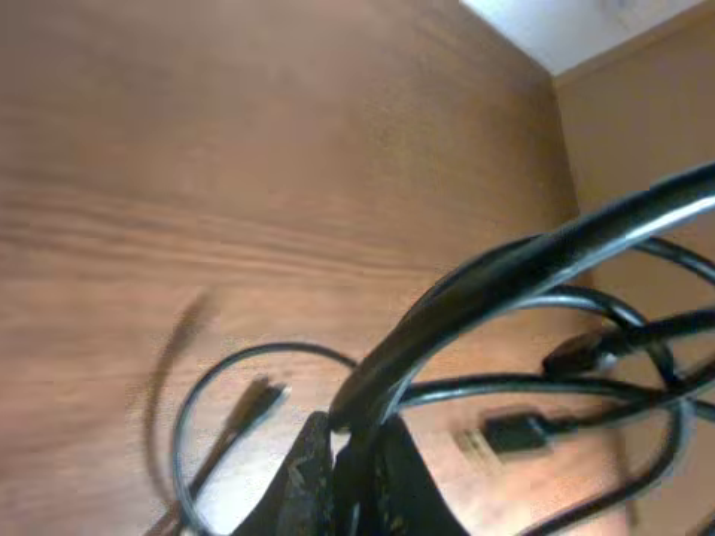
the spot at pixel (x=303, y=313) camera distance:
15.0 inches.
nearer to lens (the spot at pixel (x=112, y=244) / the spot at pixel (x=542, y=465)):
The spot at pixel (x=112, y=244).
straight-line distance the spot at pixel (x=303, y=313) to the spot at pixel (x=542, y=465):
15.8 inches.
the spot at pixel (x=70, y=227) z-depth:
10.9 inches.
depth to the spot at pixel (x=385, y=171):
19.4 inches.
measured depth of the spot at pixel (x=495, y=468):
20.5 inches.
the spot at pixel (x=288, y=26) depth estimate:
17.3 inches.
